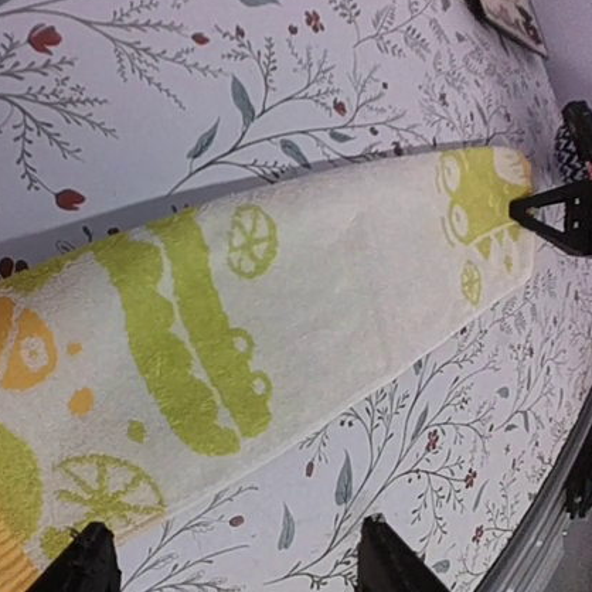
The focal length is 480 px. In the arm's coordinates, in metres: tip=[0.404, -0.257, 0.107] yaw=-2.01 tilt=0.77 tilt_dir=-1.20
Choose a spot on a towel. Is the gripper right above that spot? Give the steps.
Towel: pixel (106, 385)
Going straight down, the gripper lands at: (98, 456)
Error right in the picture: about 0.004 m
Error up in the picture: about 0.027 m
Picture right, in the arm's axes = (cos(yaw), sin(yaw)) = (cos(-2.01), sin(-2.01)) = (-0.425, -0.905)
Picture up, in the arm's axes = (-sin(yaw), cos(yaw)) = (0.905, -0.425)
Move = error right * picture right + error up * picture up = 0.004 * (-0.425, -0.905) + 0.027 * (0.905, -0.425) = (0.023, -0.015) m
Goal = tip + move = (0.404, -0.257) + (0.023, -0.015) = (0.427, -0.272) m
Length of the move = sqrt(0.023^2 + (-0.015)^2) = 0.027 m
Lined up (within 0.02 m)? 0.027 >= 0.02, so no
